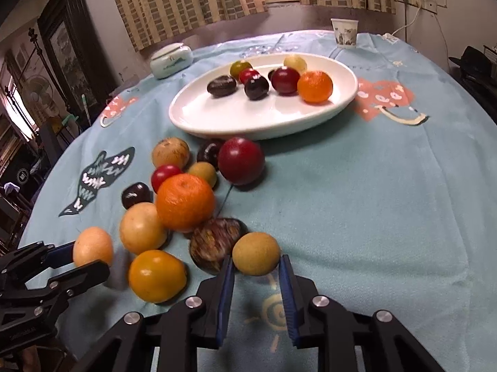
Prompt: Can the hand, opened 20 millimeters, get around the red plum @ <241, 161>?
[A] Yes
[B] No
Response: [B] No

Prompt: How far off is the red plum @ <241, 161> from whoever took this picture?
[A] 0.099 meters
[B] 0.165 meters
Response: [B] 0.165 meters

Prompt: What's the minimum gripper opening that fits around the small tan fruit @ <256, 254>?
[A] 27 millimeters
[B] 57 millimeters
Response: [A] 27 millimeters

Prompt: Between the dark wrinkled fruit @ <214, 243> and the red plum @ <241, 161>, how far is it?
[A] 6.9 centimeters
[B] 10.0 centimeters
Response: [A] 6.9 centimeters

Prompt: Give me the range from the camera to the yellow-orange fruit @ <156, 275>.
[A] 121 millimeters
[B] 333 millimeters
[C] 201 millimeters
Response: [A] 121 millimeters

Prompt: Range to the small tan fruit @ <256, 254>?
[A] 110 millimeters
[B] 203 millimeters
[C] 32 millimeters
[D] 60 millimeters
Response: [A] 110 millimeters

